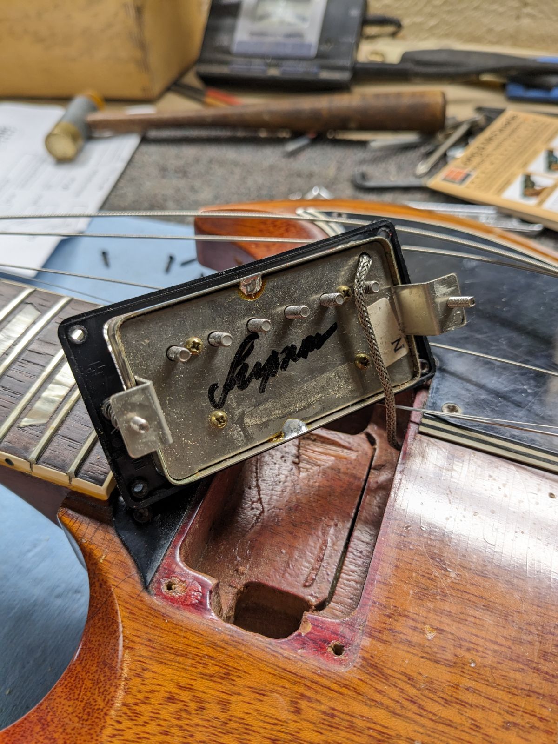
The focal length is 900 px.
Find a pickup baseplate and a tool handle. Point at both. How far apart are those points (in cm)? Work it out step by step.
Pickup baseplate: pixel (249, 357), depth ≈ 22.0 cm
Tool handle: pixel (298, 115), depth ≈ 45.6 cm
Difference in the image plane ≈ 12.8 cm
Depth difference = 45.6 - 22.0 = 23.6 cm
Straight-line distance = sqrt(difference in the image plane^2 + depth difference^2) = sqrt(12.8^2 + 23.6^2) = 26.8 cm
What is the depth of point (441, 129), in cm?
45.2
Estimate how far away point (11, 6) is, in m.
0.454
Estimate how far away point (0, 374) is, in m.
0.256
